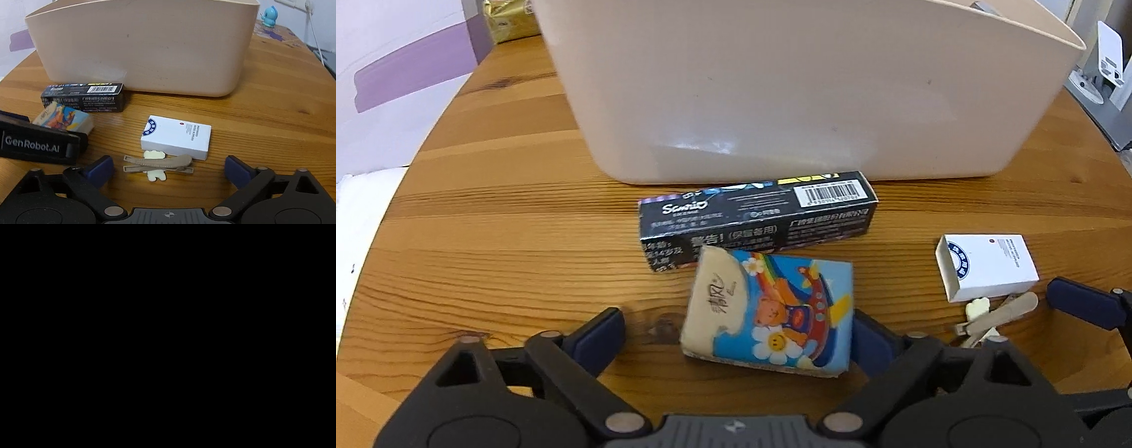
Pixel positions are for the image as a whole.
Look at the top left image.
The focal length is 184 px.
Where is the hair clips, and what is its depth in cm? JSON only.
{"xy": [157, 164], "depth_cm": 14.8}
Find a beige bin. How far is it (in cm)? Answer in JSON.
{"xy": [143, 41], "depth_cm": 16.1}
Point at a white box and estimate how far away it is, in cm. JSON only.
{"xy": [177, 137], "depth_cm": 16.0}
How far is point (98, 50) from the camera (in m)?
0.174
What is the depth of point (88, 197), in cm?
6.4
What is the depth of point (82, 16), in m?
0.144
